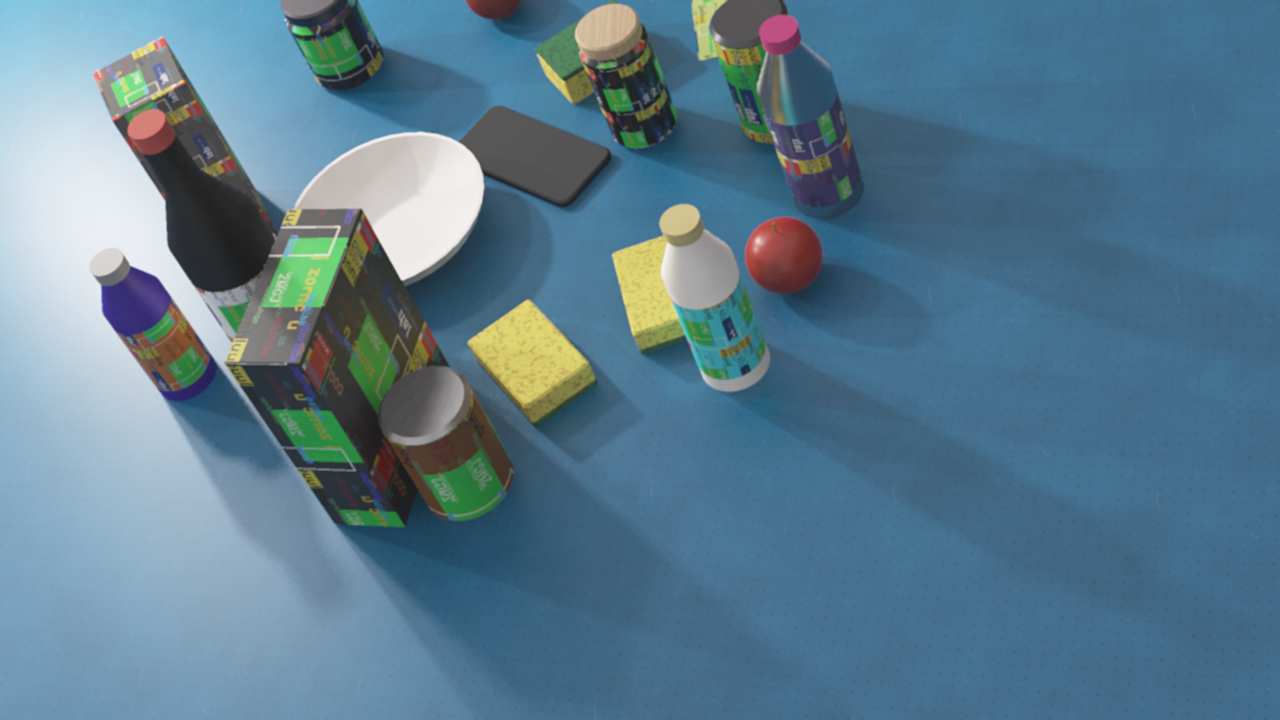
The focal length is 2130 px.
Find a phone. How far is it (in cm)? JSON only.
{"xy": [534, 155], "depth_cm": 187.7}
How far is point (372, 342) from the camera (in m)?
1.61
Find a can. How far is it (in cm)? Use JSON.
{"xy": [446, 443], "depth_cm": 157.8}
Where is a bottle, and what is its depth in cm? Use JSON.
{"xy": [152, 327], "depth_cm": 175.1}
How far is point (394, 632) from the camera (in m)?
1.61
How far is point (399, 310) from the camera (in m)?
1.65
